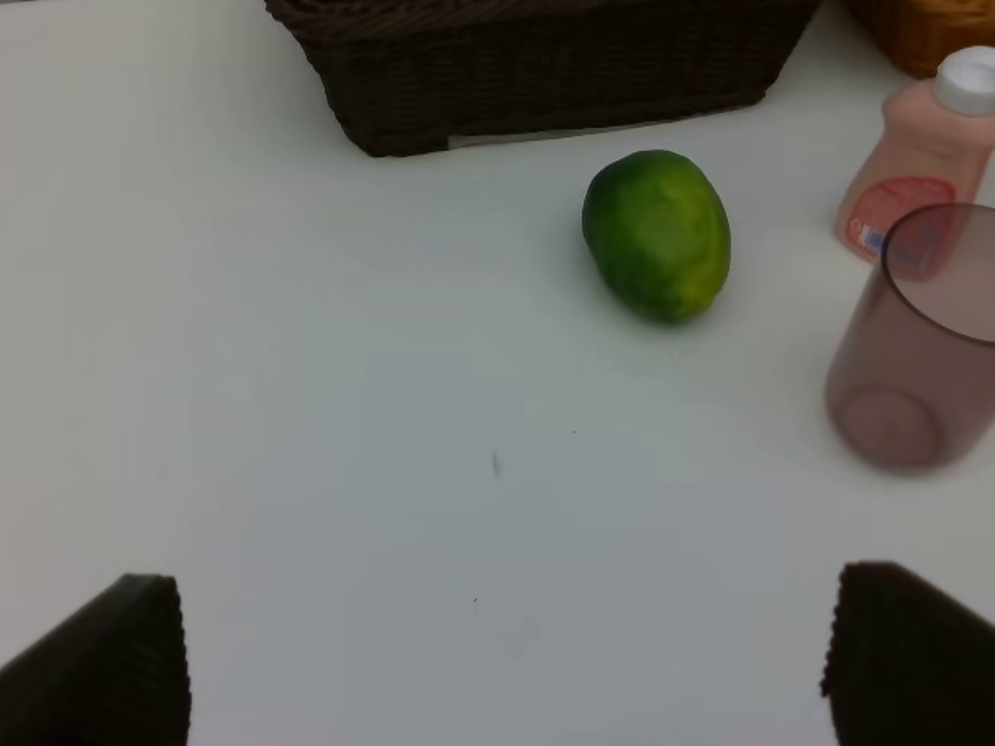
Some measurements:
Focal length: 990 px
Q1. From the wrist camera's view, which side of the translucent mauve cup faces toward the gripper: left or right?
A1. left

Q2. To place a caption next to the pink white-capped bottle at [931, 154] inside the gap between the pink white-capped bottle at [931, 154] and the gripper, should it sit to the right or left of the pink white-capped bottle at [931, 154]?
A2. left

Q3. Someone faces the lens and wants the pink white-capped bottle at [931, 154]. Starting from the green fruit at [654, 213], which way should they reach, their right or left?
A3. left

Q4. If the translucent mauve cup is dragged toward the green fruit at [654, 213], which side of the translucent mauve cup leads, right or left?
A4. left

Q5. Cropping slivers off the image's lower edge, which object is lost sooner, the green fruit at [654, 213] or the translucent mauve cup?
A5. the translucent mauve cup

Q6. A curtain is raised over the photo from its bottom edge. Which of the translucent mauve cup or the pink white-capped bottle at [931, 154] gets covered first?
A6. the translucent mauve cup

